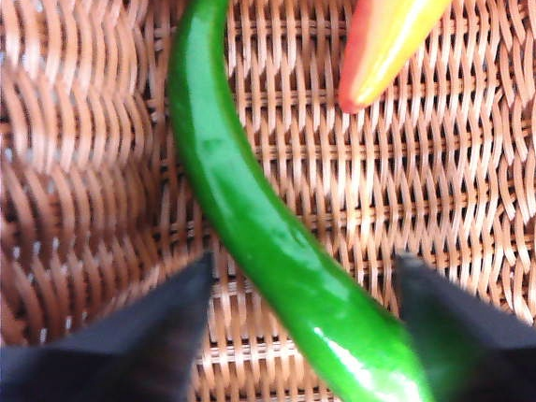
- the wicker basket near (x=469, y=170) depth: 173 mm
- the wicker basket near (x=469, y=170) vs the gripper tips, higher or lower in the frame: higher
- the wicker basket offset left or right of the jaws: 66 mm right
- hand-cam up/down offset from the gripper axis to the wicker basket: 14 mm up
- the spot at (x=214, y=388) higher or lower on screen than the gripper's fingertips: lower
